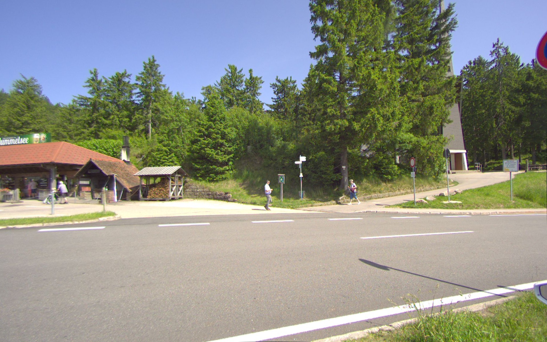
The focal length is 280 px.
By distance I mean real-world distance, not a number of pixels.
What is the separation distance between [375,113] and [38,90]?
67258mm

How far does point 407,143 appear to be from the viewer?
23536 mm

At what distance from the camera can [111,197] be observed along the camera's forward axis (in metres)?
23.5

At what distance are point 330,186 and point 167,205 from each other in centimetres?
1205

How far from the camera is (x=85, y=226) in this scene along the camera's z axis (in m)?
7.86

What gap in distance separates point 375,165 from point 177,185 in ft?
57.9

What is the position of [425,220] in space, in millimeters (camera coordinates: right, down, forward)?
(5489, 1662, 10253)

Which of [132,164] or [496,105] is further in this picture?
[496,105]

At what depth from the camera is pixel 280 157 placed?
2661 centimetres

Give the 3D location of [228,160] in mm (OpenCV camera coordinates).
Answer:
(-4573, -1129, 27016)

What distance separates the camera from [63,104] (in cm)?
6810

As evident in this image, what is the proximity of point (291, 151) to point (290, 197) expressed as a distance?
277 inches

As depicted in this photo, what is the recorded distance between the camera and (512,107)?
47.9m

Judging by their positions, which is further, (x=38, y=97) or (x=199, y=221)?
(x=38, y=97)

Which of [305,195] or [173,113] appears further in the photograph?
[173,113]

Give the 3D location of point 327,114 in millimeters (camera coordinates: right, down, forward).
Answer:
(4342, -4747, 23623)

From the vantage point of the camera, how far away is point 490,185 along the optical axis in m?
22.0

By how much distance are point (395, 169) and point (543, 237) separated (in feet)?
54.7

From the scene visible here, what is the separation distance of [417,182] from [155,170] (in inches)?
889

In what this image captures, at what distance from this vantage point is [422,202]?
1665 centimetres

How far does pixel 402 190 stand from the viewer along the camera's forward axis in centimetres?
2291

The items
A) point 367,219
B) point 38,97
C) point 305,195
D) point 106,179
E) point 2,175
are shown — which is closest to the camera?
point 367,219

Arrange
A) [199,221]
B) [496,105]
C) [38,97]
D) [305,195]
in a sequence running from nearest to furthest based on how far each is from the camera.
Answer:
[199,221], [305,195], [496,105], [38,97]
